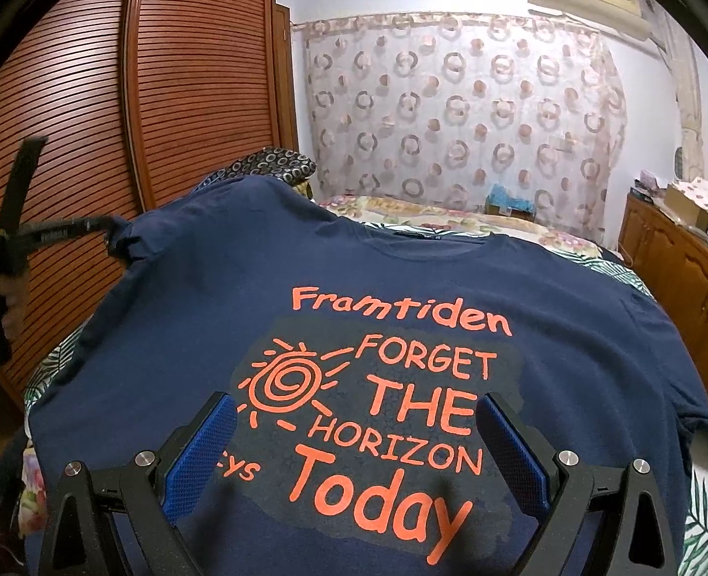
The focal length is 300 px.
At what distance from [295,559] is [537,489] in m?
0.13

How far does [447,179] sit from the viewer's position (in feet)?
6.38

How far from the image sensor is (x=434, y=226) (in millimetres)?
1215

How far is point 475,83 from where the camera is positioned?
1.51 metres

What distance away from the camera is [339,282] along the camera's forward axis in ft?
1.05

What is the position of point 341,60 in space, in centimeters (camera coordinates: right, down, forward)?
(-10.0, -169.9, 177.5)

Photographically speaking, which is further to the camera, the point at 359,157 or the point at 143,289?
the point at 359,157

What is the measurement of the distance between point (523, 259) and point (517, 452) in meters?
0.30

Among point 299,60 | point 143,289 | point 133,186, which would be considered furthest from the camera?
point 299,60

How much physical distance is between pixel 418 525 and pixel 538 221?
209.1 centimetres

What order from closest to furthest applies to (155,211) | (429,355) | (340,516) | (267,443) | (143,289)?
(340,516) → (267,443) → (429,355) → (143,289) → (155,211)

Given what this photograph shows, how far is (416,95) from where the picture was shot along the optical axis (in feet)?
5.66

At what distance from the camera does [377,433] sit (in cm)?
16.9

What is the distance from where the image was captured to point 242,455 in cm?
16.2

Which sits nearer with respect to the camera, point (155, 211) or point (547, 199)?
point (155, 211)

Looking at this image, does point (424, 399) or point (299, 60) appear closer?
point (424, 399)

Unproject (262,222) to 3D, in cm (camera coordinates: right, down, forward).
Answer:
(-13.2, -9.7, 41.9)

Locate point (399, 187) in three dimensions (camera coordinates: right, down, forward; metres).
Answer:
(0.331, -0.746, 2.133)

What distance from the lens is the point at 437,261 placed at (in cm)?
33.6

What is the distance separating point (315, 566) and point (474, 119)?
2.15 metres

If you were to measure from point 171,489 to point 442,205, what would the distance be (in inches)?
86.49

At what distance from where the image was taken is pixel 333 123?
6.849ft

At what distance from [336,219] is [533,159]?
1799 millimetres
